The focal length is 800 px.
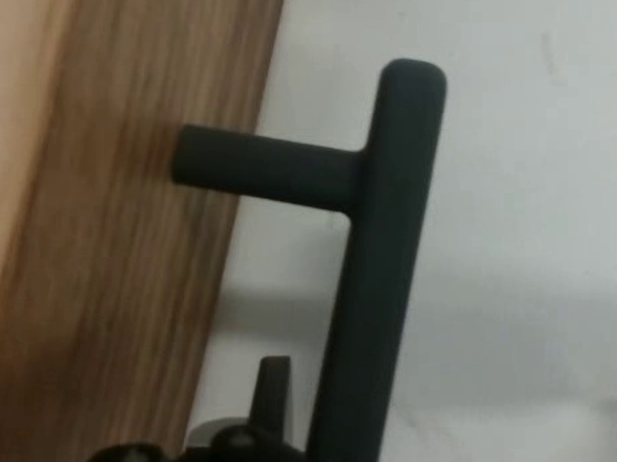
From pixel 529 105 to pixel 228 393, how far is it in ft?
0.403

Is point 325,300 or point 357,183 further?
point 325,300

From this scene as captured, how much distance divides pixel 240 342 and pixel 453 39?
113mm

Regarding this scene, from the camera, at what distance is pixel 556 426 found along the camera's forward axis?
0.720 ft

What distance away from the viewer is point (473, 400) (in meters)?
0.225

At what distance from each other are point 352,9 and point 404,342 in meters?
0.105

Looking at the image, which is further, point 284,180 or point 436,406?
point 436,406

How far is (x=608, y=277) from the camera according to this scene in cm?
22.4

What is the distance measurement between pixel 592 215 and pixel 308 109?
0.296 ft

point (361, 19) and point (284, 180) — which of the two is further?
point (361, 19)

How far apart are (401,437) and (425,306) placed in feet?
0.123

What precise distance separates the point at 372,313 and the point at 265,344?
0.088 m

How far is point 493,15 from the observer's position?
0.245m

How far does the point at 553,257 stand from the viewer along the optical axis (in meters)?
0.228

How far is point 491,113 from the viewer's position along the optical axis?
0.239 meters

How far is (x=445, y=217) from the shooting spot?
0.236m

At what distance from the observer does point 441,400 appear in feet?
0.744

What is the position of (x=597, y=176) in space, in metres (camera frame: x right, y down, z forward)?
(0.083, -0.016, 0.230)

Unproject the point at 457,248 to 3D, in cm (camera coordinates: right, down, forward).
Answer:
(4.4, 0.5, 23.4)

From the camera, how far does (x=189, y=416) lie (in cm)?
23.6

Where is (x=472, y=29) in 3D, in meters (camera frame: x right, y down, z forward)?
(0.050, -0.061, 0.245)
